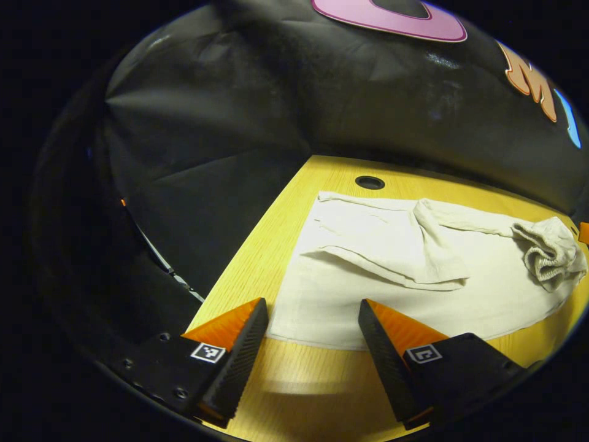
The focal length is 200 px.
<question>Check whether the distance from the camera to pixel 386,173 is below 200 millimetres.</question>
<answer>No</answer>
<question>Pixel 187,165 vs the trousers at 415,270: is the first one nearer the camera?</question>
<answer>No</answer>
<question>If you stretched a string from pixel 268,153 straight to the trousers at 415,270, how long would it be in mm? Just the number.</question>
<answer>362</answer>
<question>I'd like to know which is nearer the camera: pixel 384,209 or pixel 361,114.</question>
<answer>pixel 384,209</answer>
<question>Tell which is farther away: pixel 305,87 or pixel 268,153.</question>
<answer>pixel 268,153</answer>
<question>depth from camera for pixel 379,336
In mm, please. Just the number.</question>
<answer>85</answer>
